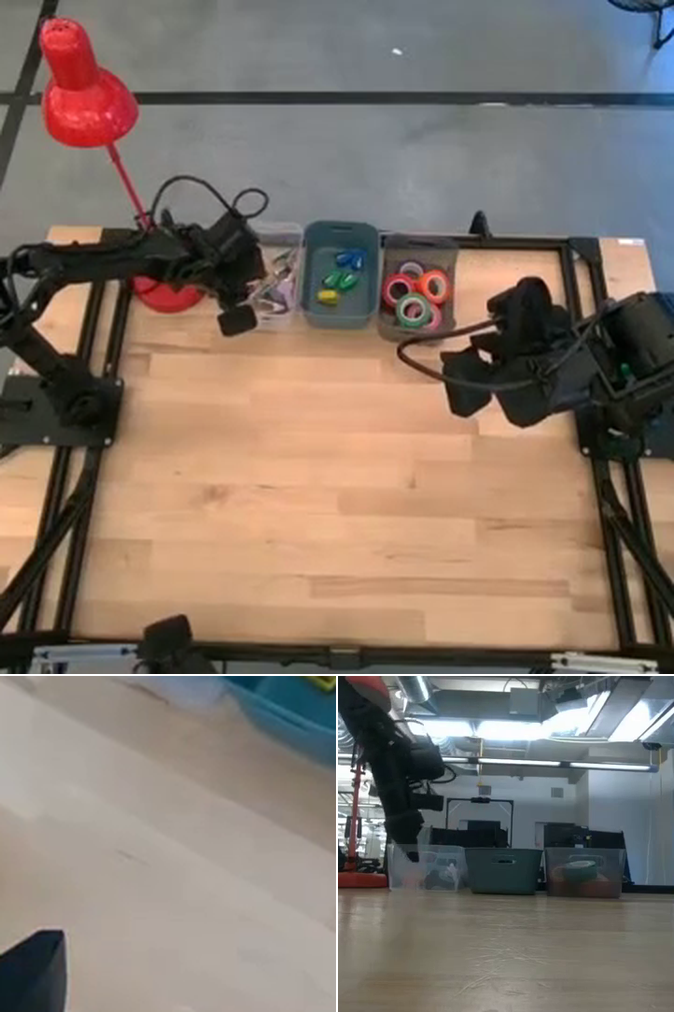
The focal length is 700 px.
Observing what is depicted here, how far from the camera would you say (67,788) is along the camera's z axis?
0.57 metres

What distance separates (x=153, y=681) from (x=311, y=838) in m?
0.20

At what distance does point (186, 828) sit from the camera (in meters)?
0.52

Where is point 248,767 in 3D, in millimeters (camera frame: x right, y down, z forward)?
(61, -58, 529)

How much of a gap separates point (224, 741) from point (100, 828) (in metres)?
0.12

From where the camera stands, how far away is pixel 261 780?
20.51 inches

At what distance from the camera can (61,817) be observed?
56.0 cm

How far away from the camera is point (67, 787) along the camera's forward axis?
0.57m

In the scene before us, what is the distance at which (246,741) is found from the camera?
1.762 feet

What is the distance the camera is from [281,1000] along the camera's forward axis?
0.46 meters

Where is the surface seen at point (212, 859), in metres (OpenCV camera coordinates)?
(0.032, 0.012, 0.509)

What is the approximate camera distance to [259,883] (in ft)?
1.61

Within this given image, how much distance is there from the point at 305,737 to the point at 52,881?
0.22m

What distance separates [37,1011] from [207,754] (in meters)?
0.47

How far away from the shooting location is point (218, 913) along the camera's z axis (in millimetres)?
492

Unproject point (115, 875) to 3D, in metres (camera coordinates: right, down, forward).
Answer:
(-0.040, 0.023, 0.527)
